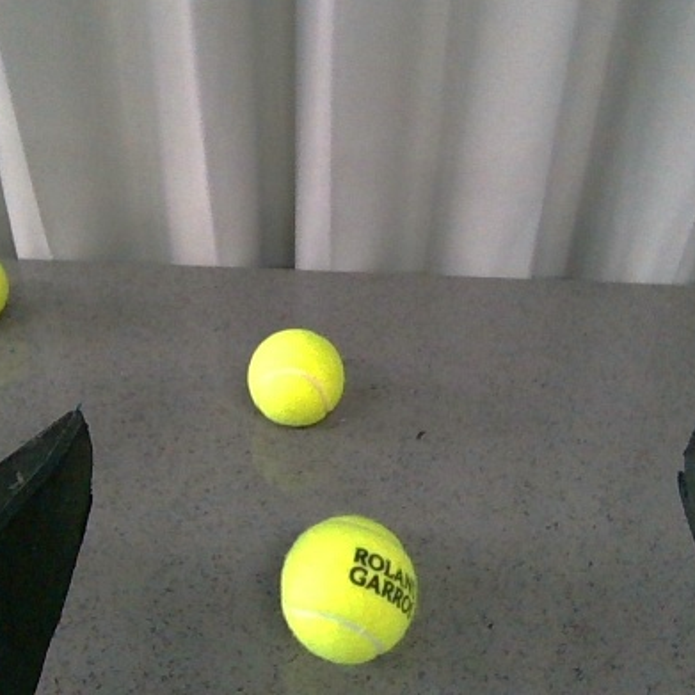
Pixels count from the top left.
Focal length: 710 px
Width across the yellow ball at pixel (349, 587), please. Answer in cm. 6.5 cm.
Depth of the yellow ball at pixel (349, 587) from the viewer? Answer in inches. 12.8 in.
